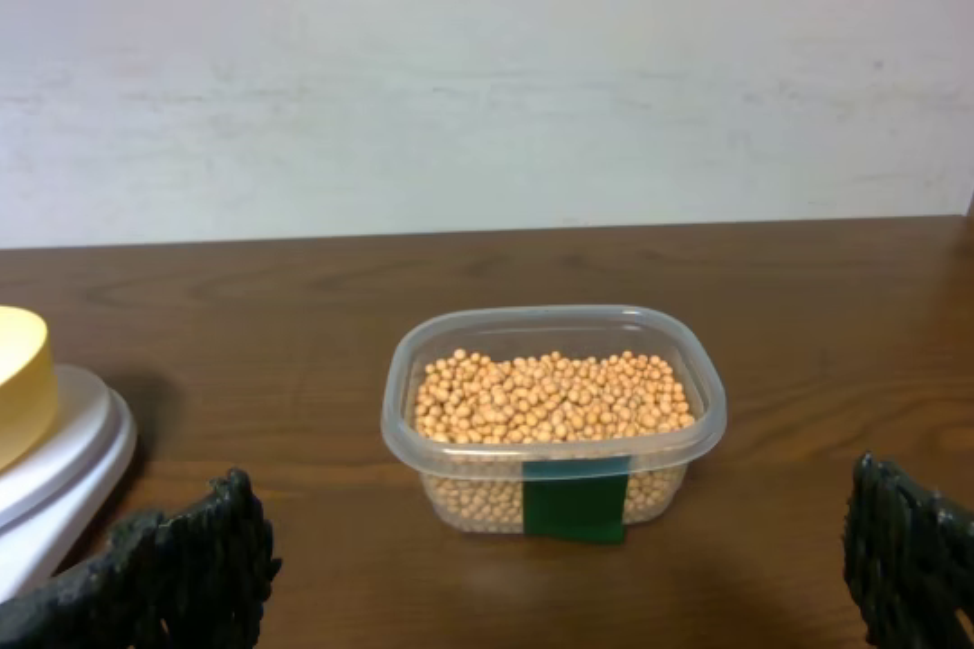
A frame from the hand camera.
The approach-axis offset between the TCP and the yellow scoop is 15.5 centimetres.
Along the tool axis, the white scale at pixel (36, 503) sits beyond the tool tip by 13.6 centimetres.
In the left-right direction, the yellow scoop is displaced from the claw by 24.1 centimetres to the left.
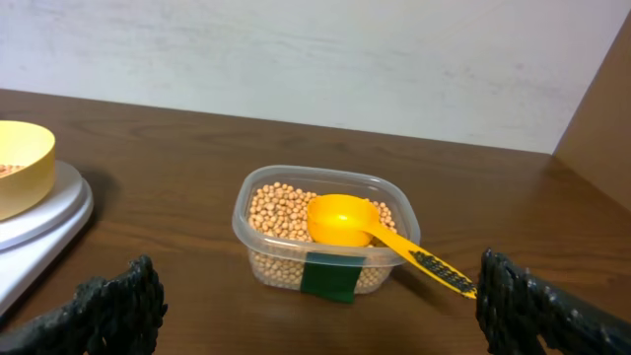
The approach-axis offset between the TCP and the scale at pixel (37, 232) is 14.8 centimetres.
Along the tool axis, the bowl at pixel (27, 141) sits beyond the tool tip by 22.1 centimetres.
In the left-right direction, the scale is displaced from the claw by 23.1 centimetres to the left.
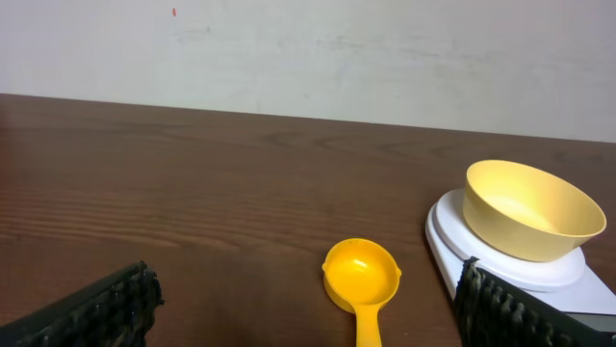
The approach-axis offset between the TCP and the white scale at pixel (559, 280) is 13.5 centimetres.
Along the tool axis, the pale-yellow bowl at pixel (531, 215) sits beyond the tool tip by 21.0 centimetres.
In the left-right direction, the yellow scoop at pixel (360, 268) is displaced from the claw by 4.7 centimetres to the right.
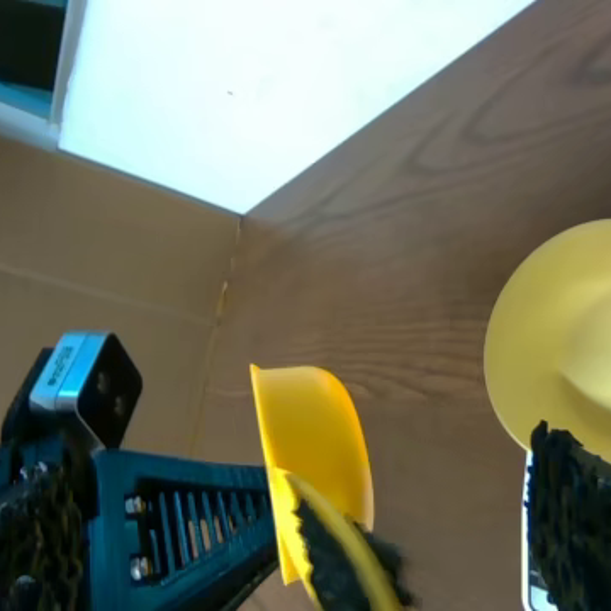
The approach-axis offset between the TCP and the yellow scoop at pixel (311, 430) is 4.7 centimetres.
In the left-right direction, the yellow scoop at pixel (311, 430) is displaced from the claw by 0.8 centimetres to the right.
